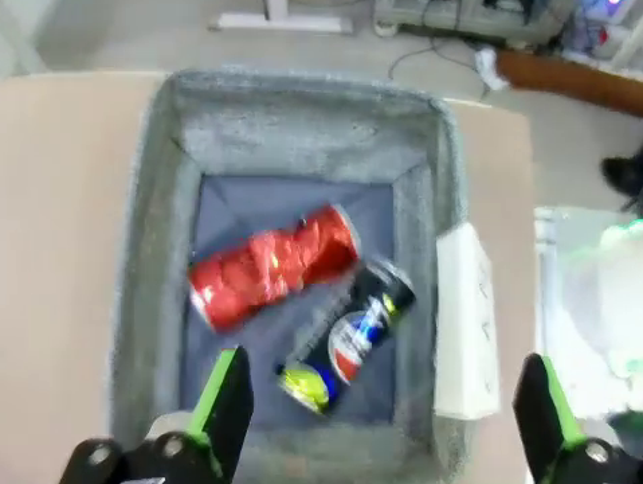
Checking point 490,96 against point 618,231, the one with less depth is point 618,231.
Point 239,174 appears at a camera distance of 16 in.
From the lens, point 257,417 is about 14 in away.
